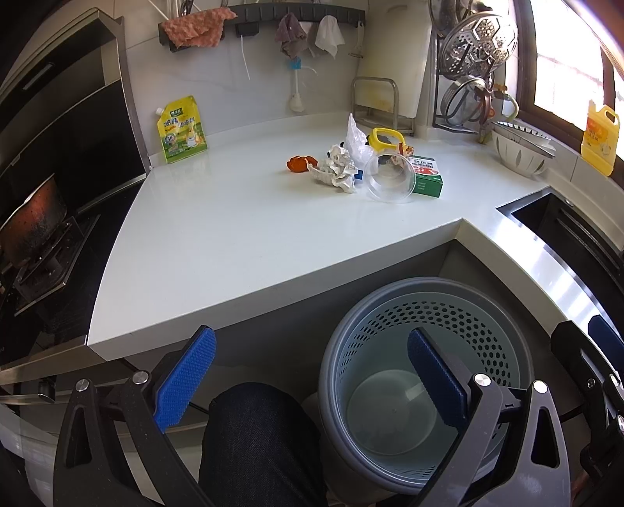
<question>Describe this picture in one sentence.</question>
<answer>A gripper with blue pads is in a kitchen, in front of a white counter with a small pile of odds and ends on it, with a stove to the left, a sink to the right and a large round bin below.</answer>
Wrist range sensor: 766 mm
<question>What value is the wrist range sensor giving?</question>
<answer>The wrist range sensor reads 766 mm.</answer>
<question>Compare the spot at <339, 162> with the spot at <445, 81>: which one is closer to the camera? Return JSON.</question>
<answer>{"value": "spot at <339, 162>"}</answer>
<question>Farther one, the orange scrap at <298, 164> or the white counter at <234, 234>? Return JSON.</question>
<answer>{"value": "orange scrap"}</answer>
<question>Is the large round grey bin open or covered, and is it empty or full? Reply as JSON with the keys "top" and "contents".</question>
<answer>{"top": "open", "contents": "empty"}</answer>
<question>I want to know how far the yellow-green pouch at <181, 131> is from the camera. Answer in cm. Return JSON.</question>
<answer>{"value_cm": 52.1}</answer>
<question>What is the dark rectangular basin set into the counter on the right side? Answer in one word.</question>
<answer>Sink</answer>
